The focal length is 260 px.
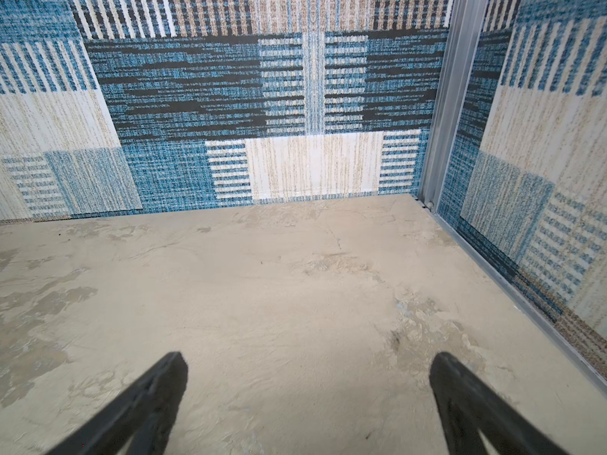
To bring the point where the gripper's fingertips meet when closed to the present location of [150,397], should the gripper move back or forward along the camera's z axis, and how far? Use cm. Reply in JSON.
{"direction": "back", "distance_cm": 1.8}

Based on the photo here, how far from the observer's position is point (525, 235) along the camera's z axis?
32.5cm

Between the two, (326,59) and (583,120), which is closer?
(583,120)

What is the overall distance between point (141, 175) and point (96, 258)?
17.0 cm

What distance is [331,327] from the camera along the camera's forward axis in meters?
0.258

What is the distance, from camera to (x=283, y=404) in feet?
0.667

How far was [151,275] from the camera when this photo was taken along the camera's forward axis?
0.331 meters

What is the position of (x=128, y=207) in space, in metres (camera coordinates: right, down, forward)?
(-0.337, -0.036, 0.498)

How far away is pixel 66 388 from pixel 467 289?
0.399m

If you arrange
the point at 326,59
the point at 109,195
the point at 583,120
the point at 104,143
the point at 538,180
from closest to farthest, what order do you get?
the point at 583,120
the point at 538,180
the point at 326,59
the point at 104,143
the point at 109,195

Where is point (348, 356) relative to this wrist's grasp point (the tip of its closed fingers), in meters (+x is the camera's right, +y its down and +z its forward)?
(0.040, 0.060, 0.138)

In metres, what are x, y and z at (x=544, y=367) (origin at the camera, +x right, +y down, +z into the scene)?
(0.207, 0.112, 0.216)

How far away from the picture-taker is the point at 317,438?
0.605 feet

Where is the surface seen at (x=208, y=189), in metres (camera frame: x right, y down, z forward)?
(-0.182, -0.070, 0.496)

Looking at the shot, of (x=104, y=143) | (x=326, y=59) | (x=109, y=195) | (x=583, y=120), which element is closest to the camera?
(x=583, y=120)

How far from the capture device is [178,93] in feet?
1.368

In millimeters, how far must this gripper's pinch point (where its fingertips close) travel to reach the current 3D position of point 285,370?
147

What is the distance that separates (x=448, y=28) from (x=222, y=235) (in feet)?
1.546

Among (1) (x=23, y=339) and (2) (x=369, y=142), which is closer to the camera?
(1) (x=23, y=339)

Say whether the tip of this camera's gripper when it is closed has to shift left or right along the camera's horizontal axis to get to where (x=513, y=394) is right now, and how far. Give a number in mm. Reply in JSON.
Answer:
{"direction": "right", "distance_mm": 166}

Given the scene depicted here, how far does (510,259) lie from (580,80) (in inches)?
8.17

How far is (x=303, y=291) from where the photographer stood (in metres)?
0.299

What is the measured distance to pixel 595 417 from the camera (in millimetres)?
185

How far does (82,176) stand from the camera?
1.534 feet

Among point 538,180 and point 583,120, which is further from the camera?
point 538,180

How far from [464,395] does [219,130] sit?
46.7cm

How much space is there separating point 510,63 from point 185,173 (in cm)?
52.4
